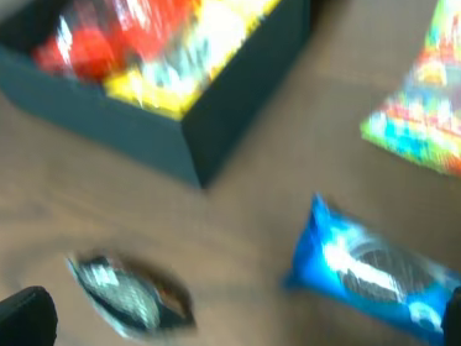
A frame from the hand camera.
Suppose the image is mirrored across its vertical midline. Is the blue Oreo pack then right or left of centre?
a) left b) right
Answer: a)
In a per-half count of items, which half's total, right or left, does the blue Oreo pack not add to?
a) left b) right
Answer: a)
